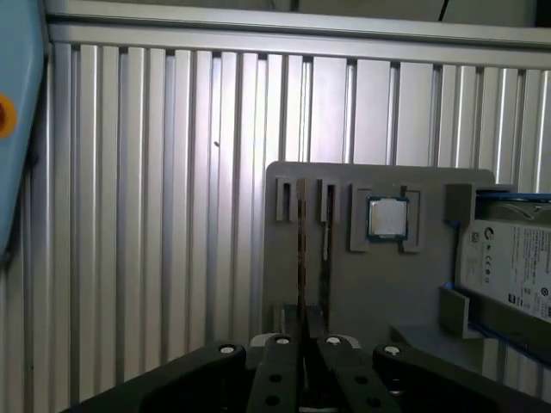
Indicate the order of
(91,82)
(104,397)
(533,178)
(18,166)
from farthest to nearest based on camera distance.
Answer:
(533,178) > (91,82) > (18,166) > (104,397)

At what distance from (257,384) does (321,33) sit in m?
0.294

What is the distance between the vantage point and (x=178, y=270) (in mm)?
301

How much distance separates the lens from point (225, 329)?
306mm

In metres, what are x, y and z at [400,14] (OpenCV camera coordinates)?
(0.113, -0.179, 0.307)

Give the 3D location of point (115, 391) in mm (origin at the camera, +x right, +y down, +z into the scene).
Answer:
(-39, 44, 82)

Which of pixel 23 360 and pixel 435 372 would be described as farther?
pixel 23 360

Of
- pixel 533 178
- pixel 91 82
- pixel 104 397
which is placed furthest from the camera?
pixel 533 178

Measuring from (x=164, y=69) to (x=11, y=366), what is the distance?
294 mm

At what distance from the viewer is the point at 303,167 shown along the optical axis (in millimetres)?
293

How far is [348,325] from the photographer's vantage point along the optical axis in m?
0.301

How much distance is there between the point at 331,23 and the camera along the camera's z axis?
0.964 ft

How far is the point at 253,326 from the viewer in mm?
307

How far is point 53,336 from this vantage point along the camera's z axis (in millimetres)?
300

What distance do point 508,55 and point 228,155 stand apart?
0.268 metres

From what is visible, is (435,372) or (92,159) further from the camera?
(92,159)

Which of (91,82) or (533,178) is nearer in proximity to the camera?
(91,82)

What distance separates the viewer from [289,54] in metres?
0.296

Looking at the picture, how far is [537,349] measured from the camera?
0.214 m

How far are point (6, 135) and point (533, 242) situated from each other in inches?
15.03

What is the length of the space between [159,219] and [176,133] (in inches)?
3.02

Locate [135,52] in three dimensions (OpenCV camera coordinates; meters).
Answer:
(-0.120, -0.136, 0.289)

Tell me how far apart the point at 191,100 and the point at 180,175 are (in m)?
0.066
